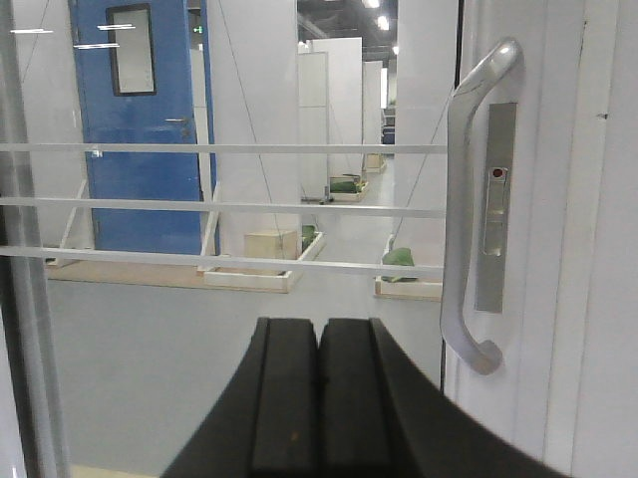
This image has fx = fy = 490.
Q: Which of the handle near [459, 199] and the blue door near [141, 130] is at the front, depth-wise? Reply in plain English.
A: Of the handle near [459, 199] and the blue door near [141, 130], nearest the camera position is the handle.
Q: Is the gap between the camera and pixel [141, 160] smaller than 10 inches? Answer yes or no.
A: No.
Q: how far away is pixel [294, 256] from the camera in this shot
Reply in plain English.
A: The camera is separated from pixel [294, 256] by 561 millimeters.
